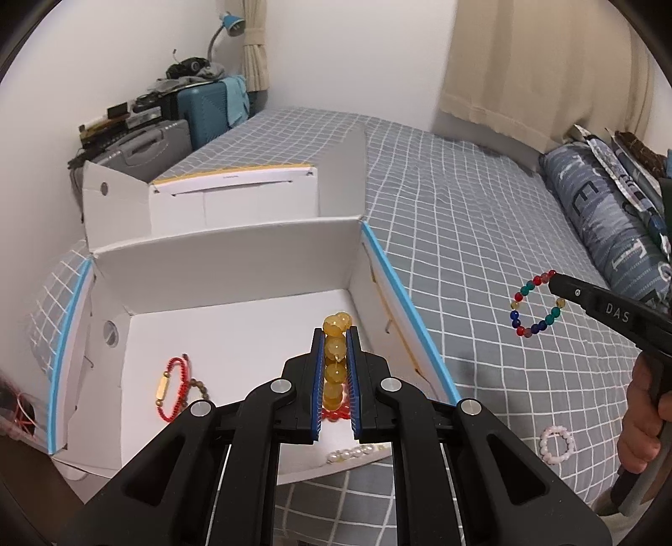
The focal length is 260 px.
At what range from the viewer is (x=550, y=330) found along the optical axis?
0.34 metres

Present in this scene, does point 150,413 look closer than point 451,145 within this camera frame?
Yes

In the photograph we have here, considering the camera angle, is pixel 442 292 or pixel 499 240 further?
pixel 499 240

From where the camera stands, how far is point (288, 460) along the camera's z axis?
0.675 ft

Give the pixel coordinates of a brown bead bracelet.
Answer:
[201, 388]

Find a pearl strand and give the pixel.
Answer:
[354, 454]

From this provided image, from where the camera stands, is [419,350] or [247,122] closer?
[419,350]

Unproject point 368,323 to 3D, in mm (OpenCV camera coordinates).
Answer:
(42, 58, 309)

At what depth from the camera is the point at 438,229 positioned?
53.8 centimetres

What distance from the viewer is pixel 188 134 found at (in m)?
0.76

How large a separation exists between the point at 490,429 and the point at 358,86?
128.9 centimetres

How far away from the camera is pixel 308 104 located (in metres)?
1.07

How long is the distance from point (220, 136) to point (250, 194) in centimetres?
62.1

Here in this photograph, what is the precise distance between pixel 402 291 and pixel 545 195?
3.643 feet

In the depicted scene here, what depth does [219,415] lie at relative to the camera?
6.4 cm

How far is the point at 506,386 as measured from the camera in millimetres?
272

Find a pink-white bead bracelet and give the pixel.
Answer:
(556,444)

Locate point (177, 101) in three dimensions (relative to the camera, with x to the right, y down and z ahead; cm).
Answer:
(-61.0, -67.6, 69.1)

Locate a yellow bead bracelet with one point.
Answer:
(335, 363)

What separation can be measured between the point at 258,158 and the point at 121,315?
64.1cm

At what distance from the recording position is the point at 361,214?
290mm

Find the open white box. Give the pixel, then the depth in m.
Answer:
(234, 260), 0.279 m

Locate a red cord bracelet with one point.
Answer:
(171, 388)
